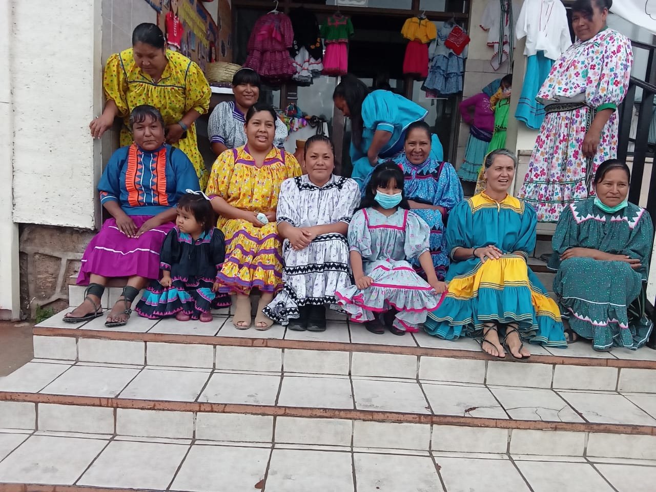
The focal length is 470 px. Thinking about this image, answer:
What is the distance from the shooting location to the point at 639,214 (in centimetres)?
304

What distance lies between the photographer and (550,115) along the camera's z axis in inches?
147

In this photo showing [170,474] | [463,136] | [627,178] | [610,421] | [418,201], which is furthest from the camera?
[463,136]

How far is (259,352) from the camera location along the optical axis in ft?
9.02

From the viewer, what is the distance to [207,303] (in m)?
3.08

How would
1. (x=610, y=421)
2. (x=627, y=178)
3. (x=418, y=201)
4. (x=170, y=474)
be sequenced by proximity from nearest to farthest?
(x=170, y=474)
(x=610, y=421)
(x=627, y=178)
(x=418, y=201)

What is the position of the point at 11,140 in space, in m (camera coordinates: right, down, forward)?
(-2.30, -0.77, 3.37)

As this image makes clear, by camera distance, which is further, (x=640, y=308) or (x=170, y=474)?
(x=640, y=308)

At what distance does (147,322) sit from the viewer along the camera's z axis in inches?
118

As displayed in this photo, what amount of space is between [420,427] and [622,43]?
9.90ft

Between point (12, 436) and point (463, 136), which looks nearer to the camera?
point (12, 436)

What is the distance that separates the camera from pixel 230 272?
304 centimetres

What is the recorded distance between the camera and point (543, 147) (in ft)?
12.3

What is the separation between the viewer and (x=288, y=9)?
271 inches

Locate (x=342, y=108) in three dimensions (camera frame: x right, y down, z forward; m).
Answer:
(0.12, -1.13, 3.83)

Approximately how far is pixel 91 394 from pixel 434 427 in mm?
1755

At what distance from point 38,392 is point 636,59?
22.0ft

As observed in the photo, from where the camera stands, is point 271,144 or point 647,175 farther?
point 647,175

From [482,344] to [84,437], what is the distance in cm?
224

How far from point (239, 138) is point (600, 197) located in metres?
2.82

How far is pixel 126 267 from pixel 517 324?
255 centimetres

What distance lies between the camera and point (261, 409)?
7.63 feet

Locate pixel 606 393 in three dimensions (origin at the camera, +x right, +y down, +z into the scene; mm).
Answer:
(1642, 870, 2750)
